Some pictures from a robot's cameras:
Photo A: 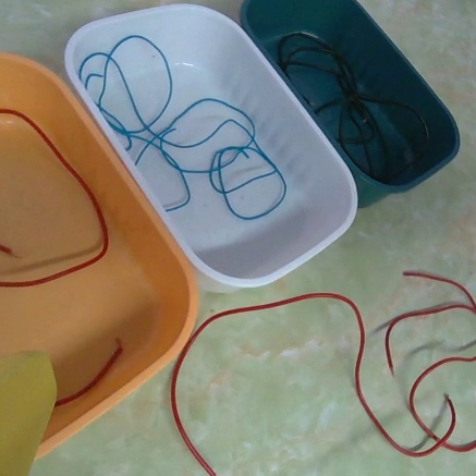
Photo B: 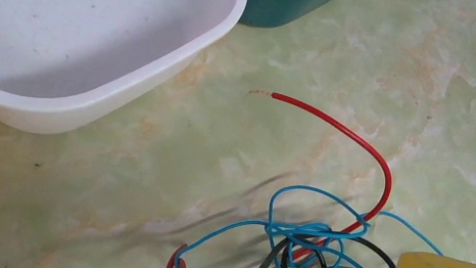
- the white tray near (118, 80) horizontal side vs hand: left
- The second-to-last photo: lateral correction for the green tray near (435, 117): right
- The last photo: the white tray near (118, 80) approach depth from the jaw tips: 9.0 cm
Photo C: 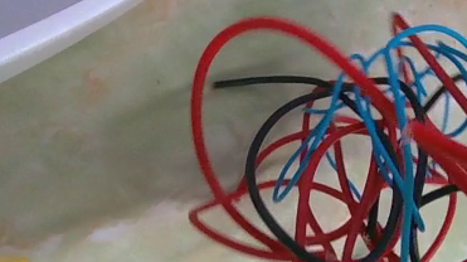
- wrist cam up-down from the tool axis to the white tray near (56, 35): 2.2 cm up
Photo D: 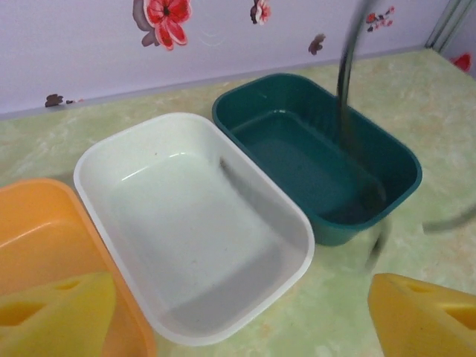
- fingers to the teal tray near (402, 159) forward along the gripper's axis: 24.6 cm
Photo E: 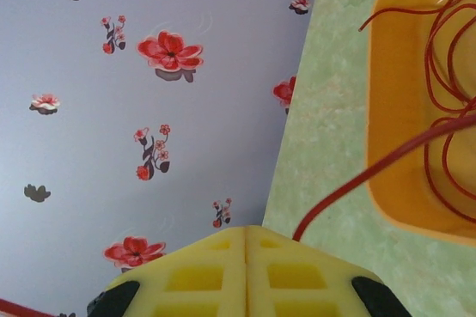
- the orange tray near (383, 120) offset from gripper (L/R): 14.0 cm right
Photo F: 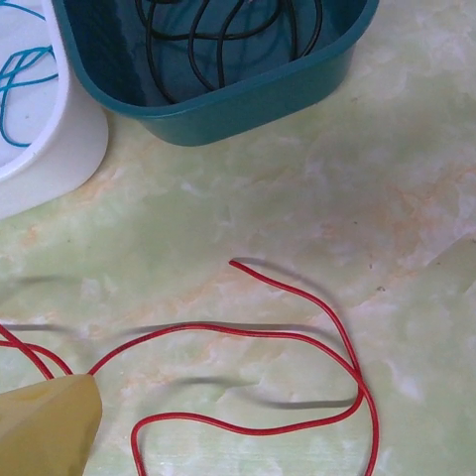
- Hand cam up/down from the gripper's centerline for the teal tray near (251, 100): up
